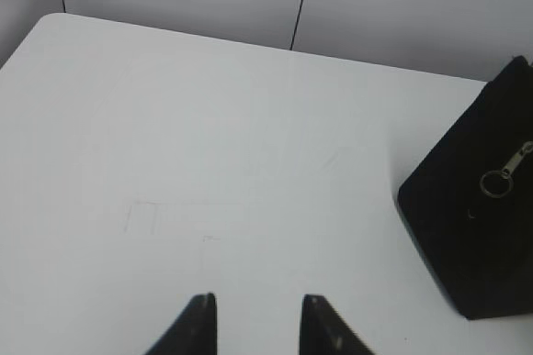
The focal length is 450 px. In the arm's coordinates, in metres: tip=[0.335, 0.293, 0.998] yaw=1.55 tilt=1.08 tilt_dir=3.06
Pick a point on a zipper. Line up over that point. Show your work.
Zipper: pixel (506, 173)
Where the gripper would land: below the picture
Error right in the picture ≈ 0.211 m
Error up in the picture ≈ 0.202 m
Picture right, in the arm's axes = (cos(yaw), sin(yaw)) = (cos(1.55), sin(1.55)) = (0.021, 1.000)
Picture up, in the arm's axes = (-sin(yaw), cos(yaw)) = (-1.000, 0.021)
Move = error right × picture right + error up × picture up = 0.211 × (0.021, 1.000) + 0.202 × (-1.000, 0.021) = (-0.198, 0.215) m
New position = tip + move = (0.335, 0.293) + (-0.198, 0.215) = (0.137, 0.508) m
Length of the move = √((-0.198)² + 0.215²) = 0.292 m
Lined up before the move (within 0.02 m)? 0.292 ≥ 0.02, so no
